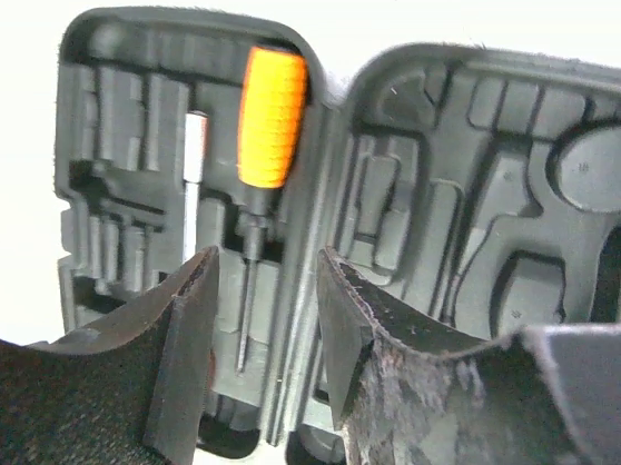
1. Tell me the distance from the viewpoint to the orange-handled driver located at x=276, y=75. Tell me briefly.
I'd estimate 7.3 inches.
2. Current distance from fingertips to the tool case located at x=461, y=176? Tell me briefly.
About 4.0 inches.
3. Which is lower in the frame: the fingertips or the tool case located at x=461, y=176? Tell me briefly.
The fingertips are lower in the frame.
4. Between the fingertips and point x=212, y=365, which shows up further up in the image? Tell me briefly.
In the image, the fingertips appear further up.
